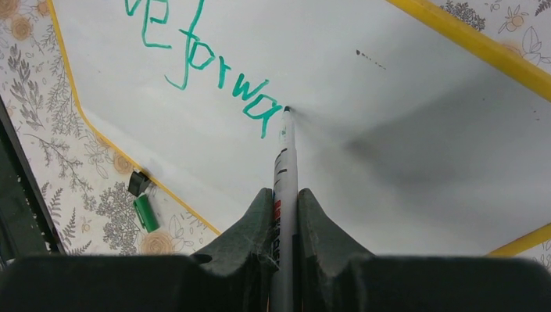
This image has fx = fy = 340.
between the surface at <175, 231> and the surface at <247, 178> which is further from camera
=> It's the surface at <175, 231>.
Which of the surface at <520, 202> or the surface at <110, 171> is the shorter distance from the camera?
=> That would be the surface at <520, 202>.
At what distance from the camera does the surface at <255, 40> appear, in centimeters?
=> Estimated at 17.1 centimetres.
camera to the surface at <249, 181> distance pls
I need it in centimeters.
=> The camera is 25.1 centimetres from the surface at <249, 181>.
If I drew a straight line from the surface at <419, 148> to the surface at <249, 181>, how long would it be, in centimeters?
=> Best guess: 13.2 centimetres.
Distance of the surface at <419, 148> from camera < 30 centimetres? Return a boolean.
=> true
